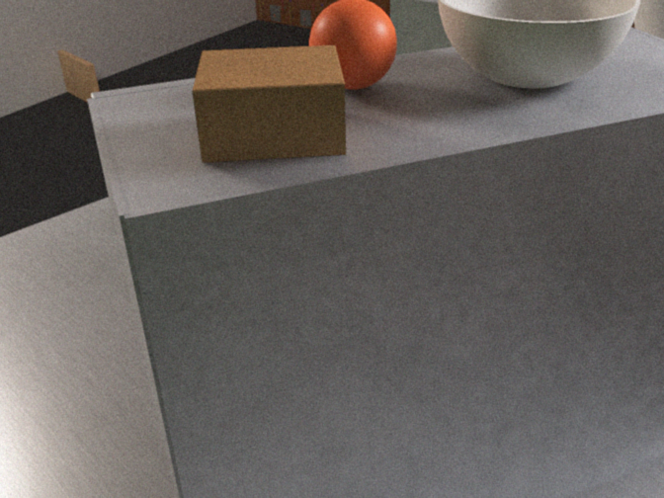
The bowl near column 536, row 41 and the ball near column 357, row 41: distance? Answer in centimetres. Tell me briefly.
Close to 12.5 centimetres.
Need depth of the bowl near column 536, row 41 from the camera. Answer in centimetres. Answer in a sentence.
I'd say 50.2 centimetres.
Estimate, in the real 3D scene, the distance from the box near column 270, row 104 to the surface at column 513, row 264. Answer in centimetres. Tell me briefly.
~21.7 centimetres
